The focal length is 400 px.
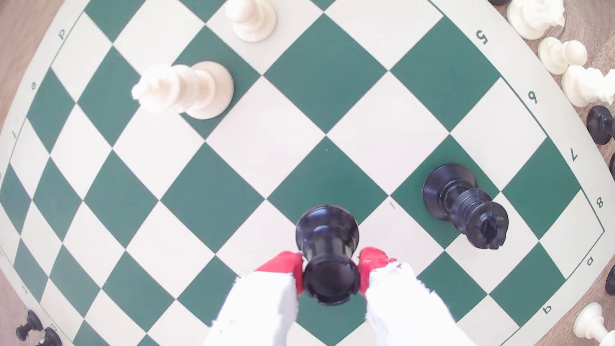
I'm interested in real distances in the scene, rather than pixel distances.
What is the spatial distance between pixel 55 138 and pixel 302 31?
5.73 inches

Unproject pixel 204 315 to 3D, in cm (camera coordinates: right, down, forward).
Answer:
(-6.0, 6.8, 18.2)

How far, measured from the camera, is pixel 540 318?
175 mm

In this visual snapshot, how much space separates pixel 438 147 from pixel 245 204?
86 mm

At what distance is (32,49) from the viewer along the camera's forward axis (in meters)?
0.159

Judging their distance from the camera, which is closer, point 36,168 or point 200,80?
point 200,80

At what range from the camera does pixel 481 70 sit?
0.154m

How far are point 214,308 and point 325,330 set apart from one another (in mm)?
56

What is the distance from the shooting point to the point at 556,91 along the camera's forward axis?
153mm

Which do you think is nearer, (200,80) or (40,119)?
(200,80)

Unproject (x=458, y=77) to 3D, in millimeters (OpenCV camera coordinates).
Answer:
(58, -44, 155)

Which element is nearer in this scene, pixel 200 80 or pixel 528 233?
pixel 200 80

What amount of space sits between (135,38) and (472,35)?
15.5cm

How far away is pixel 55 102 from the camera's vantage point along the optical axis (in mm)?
164

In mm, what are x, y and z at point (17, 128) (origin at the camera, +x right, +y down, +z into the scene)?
(-191, -33, 168)

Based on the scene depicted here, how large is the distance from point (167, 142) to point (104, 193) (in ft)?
0.156

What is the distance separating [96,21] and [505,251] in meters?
0.237

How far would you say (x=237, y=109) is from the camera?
6.38 inches

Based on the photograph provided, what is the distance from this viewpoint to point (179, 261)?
0.177 m

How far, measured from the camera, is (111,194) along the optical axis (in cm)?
17.2

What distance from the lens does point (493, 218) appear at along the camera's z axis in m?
0.111
